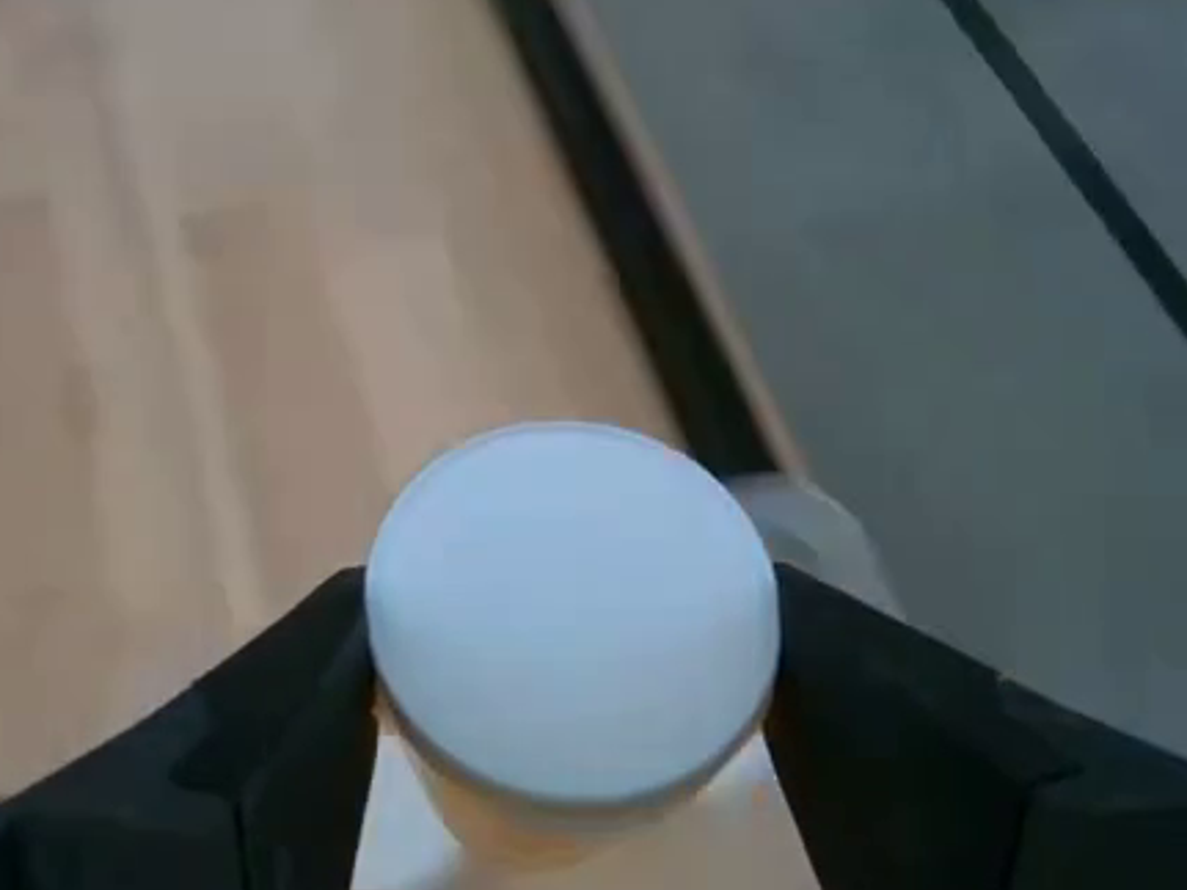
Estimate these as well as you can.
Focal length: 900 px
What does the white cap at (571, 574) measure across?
~4.3cm
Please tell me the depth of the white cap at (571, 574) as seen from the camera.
~9.4cm
